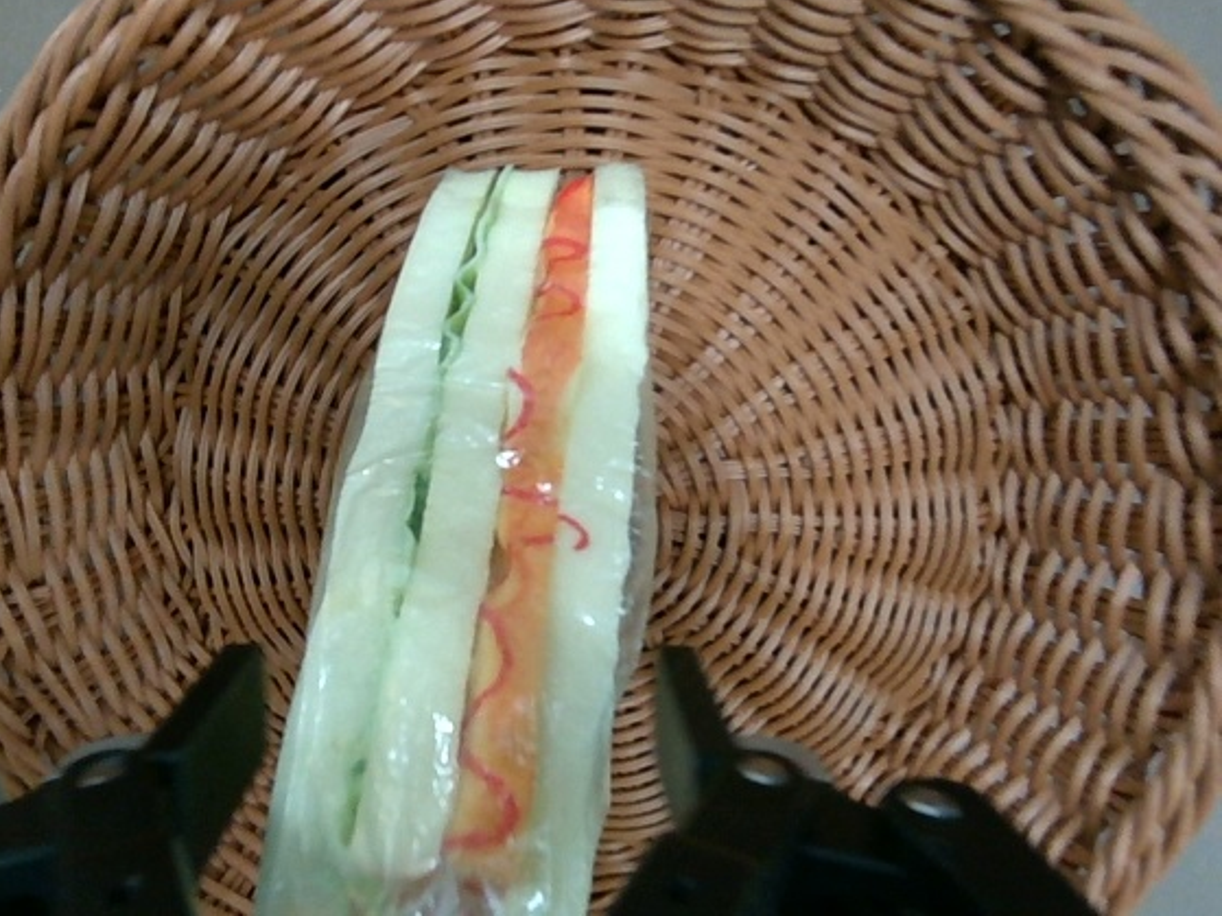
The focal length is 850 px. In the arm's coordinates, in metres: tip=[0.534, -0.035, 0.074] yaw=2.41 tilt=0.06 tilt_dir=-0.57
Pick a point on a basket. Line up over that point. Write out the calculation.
Basket: pixel (130, 326)
Spot straight below the gripper: (465, 674)
Error right in the image ~ -0.088 m
Error up in the image ~ 0.064 m
Image right, in the arm's axes = (cos(yaw), sin(yaw)) = (cos(2.41), sin(2.41)) = (-0.744, 0.668)
Image up, in the arm's axes = (-sin(yaw), cos(yaw)) = (-0.668, -0.744)
Move = error right * image right + error up * image up = -0.088 * (-0.744, 0.668) + 0.064 * (-0.668, -0.744) = (0.023, -0.106) m
Goal = tip + move = (0.534, -0.035) + (0.023, -0.106) = (0.557, -0.141) m
Length of the move = sqrt(0.023**2 + (-0.106)**2) = 0.108 m
Lined up to begin with (within 0.02 m)? 0.108 >= 0.02, so no
